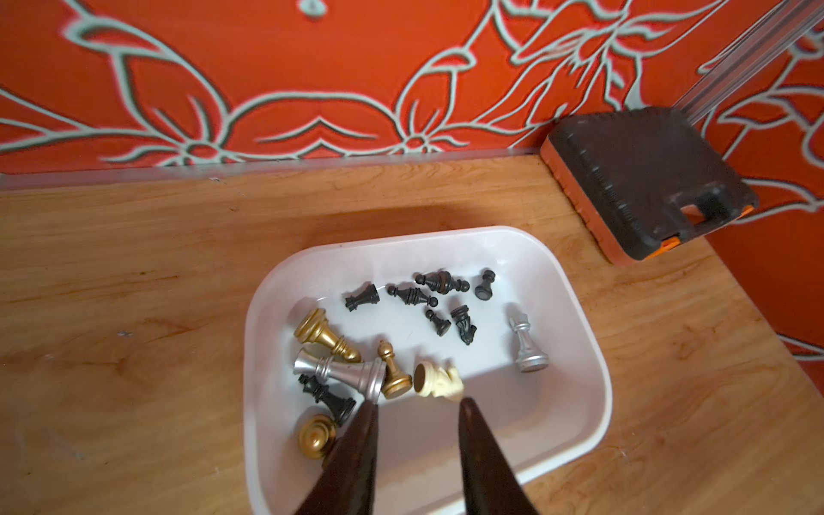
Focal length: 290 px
length (the cream knight @ 438,378): 4.3 centimetres.
depth reading for the gold pawn @ 391,370: 22.4 centimetres.
the cream knight @ 438,378 range from camera: 23.1 centimetres.
estimated depth of the black case @ 646,179: 36.0 centimetres.
